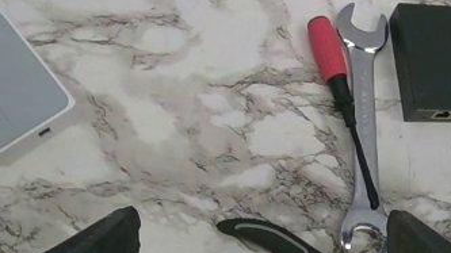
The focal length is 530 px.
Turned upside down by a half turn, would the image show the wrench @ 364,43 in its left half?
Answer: yes
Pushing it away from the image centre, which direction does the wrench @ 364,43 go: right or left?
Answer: right
